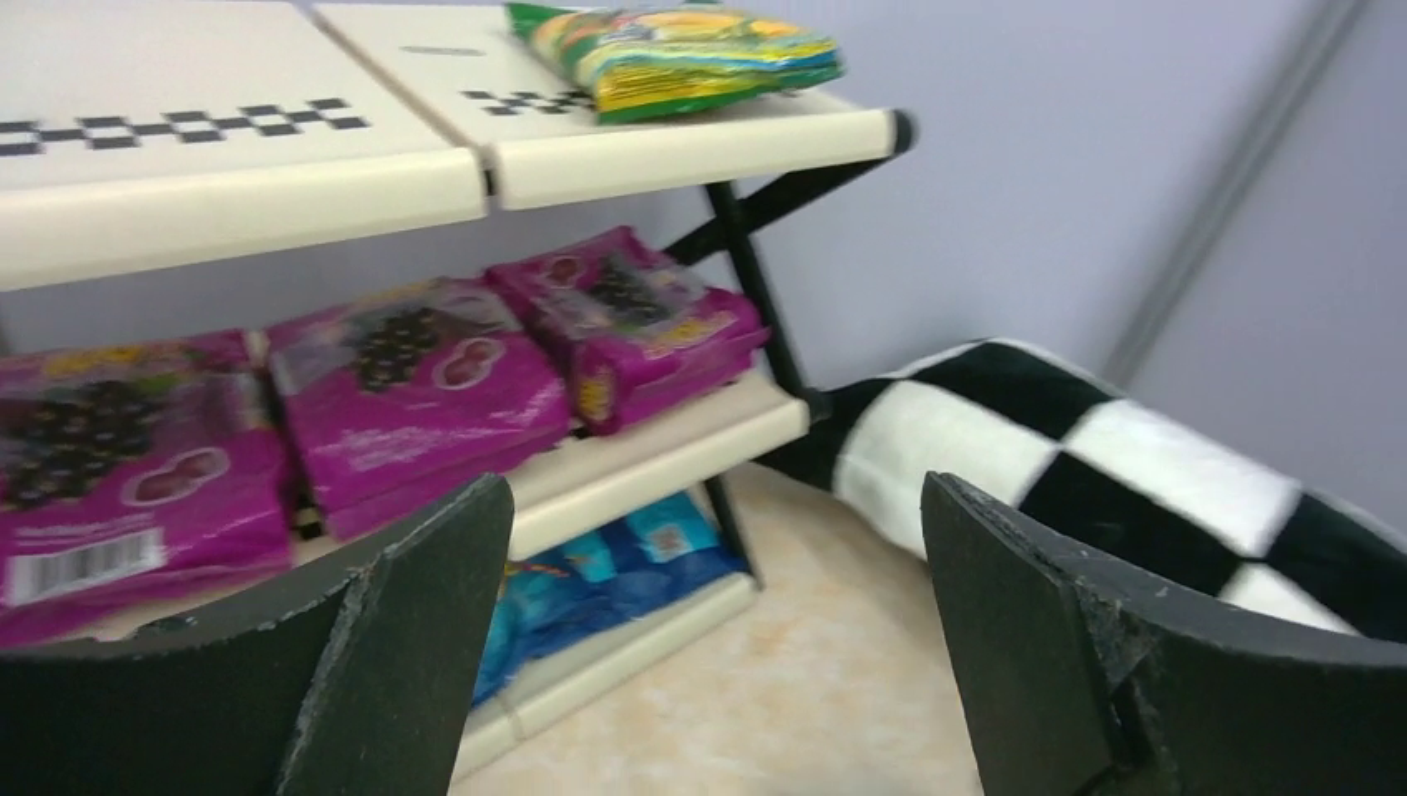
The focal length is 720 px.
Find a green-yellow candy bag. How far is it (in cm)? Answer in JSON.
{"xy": [676, 58], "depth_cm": 30.7}
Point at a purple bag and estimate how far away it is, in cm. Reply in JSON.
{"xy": [143, 460], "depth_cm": 31.2}
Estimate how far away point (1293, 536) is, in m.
0.53
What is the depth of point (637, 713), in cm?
55.2
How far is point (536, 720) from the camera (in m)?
0.52
